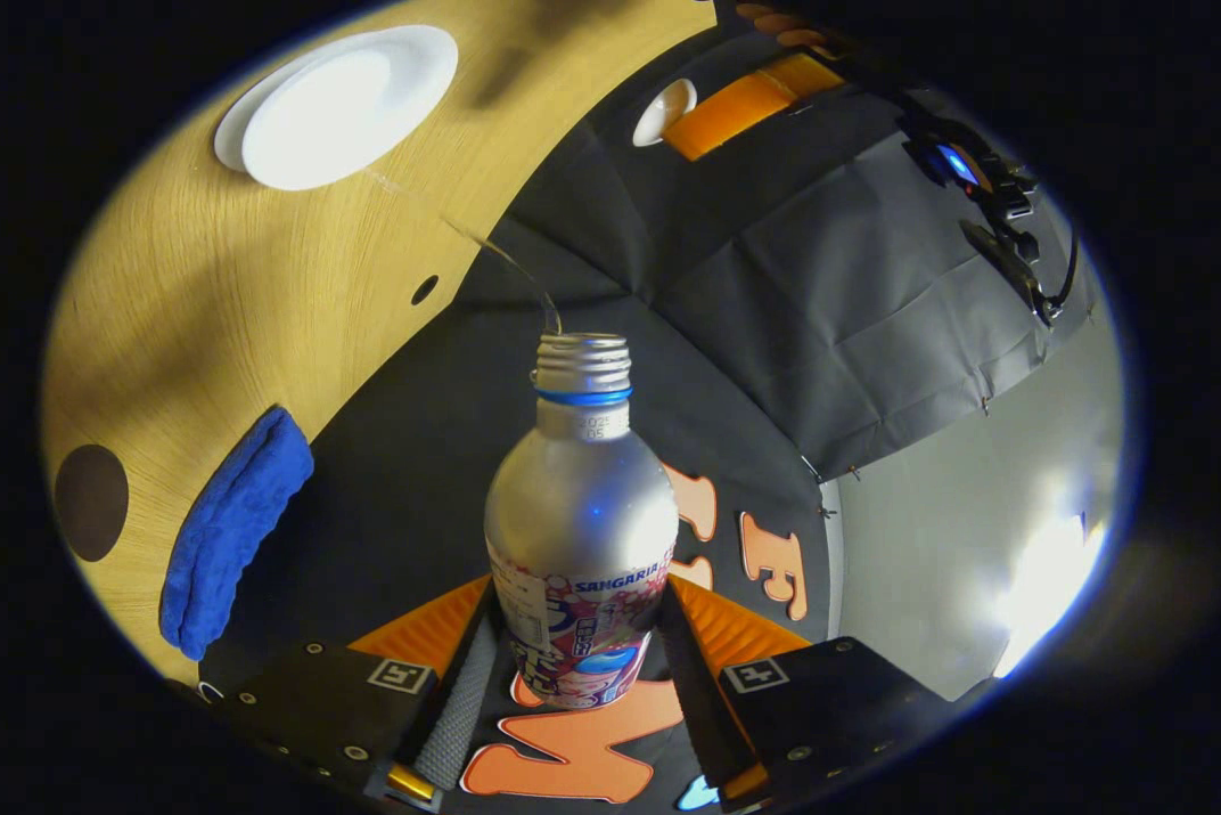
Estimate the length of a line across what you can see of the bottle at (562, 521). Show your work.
Actual span ≈ 5.5 cm
Opposite edges: (484, 521), (677, 521)
Span in pixels = 677 − 484 = 193 px
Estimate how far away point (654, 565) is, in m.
0.094
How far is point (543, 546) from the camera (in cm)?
8.7
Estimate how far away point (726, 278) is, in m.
0.691
